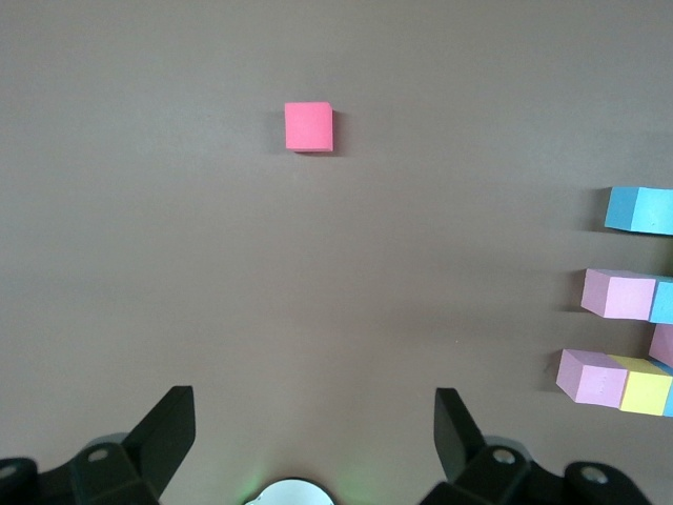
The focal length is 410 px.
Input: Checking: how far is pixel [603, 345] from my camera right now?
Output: The camera is 63.5 cm from pixel [603, 345].
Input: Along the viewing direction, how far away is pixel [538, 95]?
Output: About 57.7 cm from the camera.
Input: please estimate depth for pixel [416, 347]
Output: It's roughly 65.1 cm from the lens.
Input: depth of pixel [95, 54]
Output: 60.0 cm, roughly.
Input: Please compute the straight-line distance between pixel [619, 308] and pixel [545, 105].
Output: roughly 30.5 cm
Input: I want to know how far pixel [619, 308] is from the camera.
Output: Approximately 56.3 cm.
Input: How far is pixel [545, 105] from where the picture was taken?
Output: That's 57.9 cm.
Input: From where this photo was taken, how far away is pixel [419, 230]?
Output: I'd say 61.9 cm.
